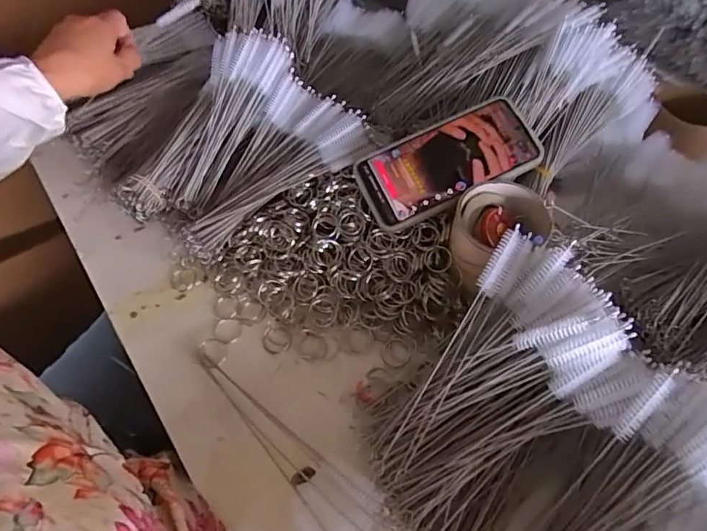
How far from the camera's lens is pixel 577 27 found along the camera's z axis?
16.26 inches

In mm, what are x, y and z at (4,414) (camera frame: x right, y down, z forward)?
(-163, 70, 230)

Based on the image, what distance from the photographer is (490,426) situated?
12.57 inches

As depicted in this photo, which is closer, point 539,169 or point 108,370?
point 539,169

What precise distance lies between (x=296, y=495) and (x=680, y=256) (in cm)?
37.9

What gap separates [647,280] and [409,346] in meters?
0.218

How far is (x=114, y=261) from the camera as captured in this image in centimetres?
45.6

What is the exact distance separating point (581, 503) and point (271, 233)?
1.062 ft

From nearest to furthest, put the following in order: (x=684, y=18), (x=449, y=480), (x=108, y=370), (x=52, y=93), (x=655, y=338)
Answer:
(x=449, y=480), (x=655, y=338), (x=52, y=93), (x=108, y=370), (x=684, y=18)

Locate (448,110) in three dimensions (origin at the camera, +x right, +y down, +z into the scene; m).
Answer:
(0.098, -0.159, 0.469)

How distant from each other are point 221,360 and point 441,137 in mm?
281

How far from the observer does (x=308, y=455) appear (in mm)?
340

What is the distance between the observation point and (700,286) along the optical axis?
1.219 feet

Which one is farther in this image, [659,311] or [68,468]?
[659,311]

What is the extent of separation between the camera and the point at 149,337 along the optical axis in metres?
0.414

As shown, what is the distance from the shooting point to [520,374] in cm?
31.3

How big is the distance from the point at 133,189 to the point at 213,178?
0.237ft

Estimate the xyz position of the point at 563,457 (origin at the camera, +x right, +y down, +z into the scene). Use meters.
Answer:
(0.157, 0.143, 0.335)

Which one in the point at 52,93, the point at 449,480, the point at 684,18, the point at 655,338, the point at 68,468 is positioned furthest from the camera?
the point at 684,18

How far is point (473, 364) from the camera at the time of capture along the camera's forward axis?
1.078 feet

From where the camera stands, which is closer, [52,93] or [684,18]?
[52,93]

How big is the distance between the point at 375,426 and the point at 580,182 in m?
0.347

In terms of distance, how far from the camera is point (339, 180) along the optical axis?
17.75 inches
